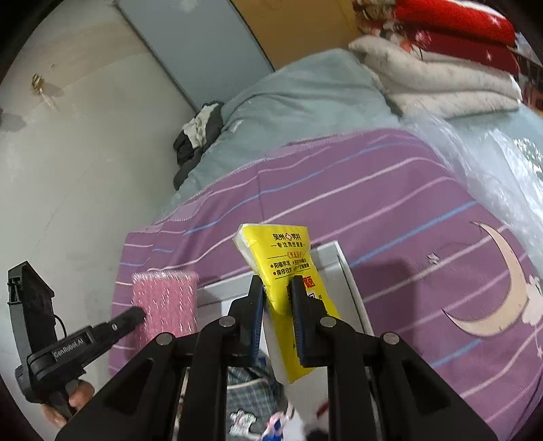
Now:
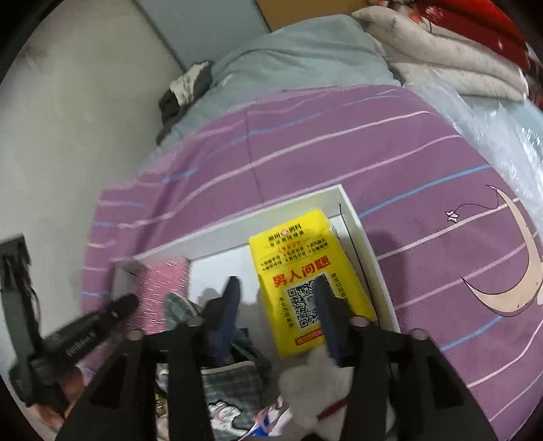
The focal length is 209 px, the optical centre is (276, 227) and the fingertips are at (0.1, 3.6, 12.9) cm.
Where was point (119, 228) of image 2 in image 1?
[146, 270]
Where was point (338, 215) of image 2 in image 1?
[335, 264]
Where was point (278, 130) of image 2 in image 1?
[285, 188]
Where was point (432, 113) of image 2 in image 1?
[422, 158]
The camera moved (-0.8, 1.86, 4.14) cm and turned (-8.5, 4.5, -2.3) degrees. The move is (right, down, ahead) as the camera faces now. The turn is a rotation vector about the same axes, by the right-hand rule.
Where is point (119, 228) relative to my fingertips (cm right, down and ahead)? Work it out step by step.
Same point in image 1: (146, 270)
Lens distortion: too large to triangulate
Estimated depth ≈ 23.2 cm
Right of the camera ≈ -21.9 cm
Down from the camera ≈ 0.1 cm
From the fingertips = (right, down, depth) - fingertips = (-21.9, 0.1, 23.2) - (0.1, 3.6, 12.9) = (-22.0, -3.5, 10.3) cm
Between the fingers? no
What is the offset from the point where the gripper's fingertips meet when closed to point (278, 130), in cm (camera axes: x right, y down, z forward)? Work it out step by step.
Same point in image 1: (285, 188)
Lens distortion: too large to triangulate
Estimated depth ≈ 20.7 cm
Right of the camera ≈ 0.2 cm
Down from the camera ≈ -10.4 cm
From the fingertips = (right, down, depth) - fingertips = (0.2, -10.4, 20.7) - (0.1, 3.6, 12.9) = (0.1, -14.0, 7.8) cm
Between the fingers? no
